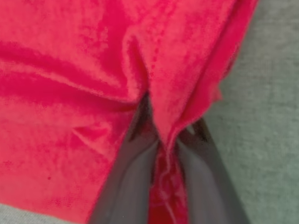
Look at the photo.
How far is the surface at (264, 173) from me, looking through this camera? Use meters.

Approximately 0.098 m.

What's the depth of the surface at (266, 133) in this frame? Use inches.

Around 3.7 in.

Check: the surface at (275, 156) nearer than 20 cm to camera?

Yes

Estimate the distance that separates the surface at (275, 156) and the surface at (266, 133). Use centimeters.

Just about 0.8 cm.

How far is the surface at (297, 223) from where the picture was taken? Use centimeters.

Close to 9.8 cm.

